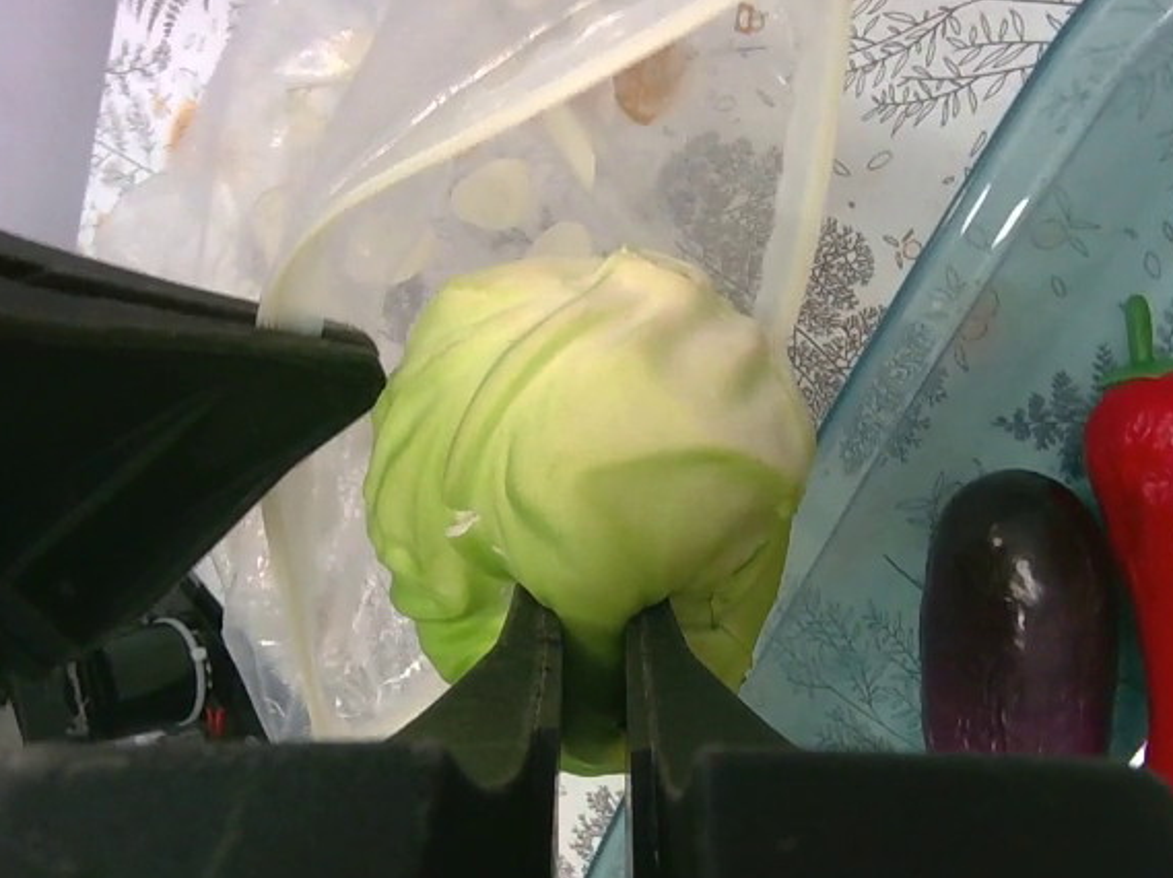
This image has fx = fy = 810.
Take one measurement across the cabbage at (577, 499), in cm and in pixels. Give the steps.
Actual size ≈ 7.6 cm
Edges: (373, 425), (780, 573)
Size in pixels = √((780 - 373)² + (573 - 425)²) = 433 px
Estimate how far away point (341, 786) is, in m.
0.033
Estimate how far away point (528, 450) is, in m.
0.119
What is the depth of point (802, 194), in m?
0.256
